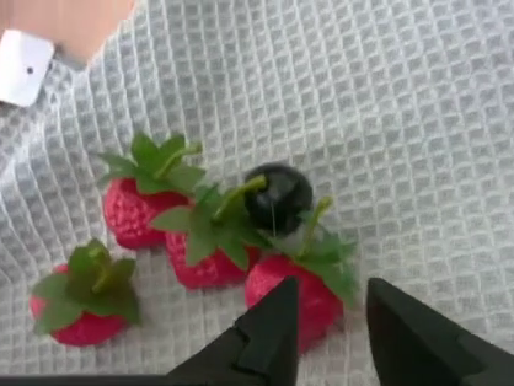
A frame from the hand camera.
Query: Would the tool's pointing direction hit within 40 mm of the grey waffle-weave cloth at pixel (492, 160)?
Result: nope
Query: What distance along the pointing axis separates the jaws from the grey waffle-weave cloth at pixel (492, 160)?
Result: 37 mm
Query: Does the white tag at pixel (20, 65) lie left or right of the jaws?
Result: left
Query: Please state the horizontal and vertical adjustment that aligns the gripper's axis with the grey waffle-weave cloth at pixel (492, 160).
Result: 56 mm to the right / 30 mm up
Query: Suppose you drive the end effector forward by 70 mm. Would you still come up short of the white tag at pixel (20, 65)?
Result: yep
